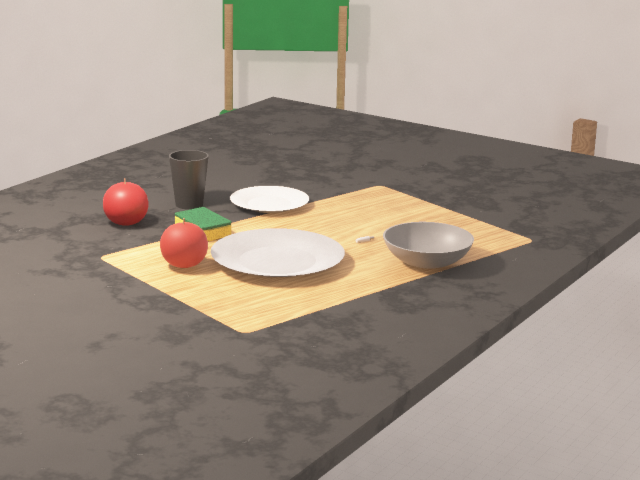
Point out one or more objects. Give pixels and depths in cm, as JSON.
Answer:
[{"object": "bowl", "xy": [428, 241], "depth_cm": 234.0}]

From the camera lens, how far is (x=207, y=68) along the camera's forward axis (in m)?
4.911

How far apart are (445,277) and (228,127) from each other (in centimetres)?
97.1

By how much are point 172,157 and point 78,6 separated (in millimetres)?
2471

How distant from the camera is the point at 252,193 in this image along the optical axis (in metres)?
2.582

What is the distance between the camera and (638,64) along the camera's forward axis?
4936 millimetres

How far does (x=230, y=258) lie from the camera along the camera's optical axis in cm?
226.0

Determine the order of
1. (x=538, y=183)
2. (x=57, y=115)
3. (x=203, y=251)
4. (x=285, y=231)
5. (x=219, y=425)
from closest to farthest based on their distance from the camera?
1. (x=219, y=425)
2. (x=203, y=251)
3. (x=285, y=231)
4. (x=538, y=183)
5. (x=57, y=115)

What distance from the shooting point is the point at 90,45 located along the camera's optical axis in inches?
191.91

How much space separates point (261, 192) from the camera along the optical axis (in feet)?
8.500

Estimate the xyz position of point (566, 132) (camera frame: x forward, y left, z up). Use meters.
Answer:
(5.020, -0.907, 0.396)

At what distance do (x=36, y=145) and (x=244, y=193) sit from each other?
259.7 centimetres

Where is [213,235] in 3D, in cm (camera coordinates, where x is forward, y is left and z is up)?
(236.1, 18.4, 0.8)

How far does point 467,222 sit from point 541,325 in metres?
1.718

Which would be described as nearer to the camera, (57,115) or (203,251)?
(203,251)

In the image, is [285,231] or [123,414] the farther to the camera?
[285,231]

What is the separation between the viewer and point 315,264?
7.400 ft

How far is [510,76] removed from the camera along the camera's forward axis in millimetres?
4943
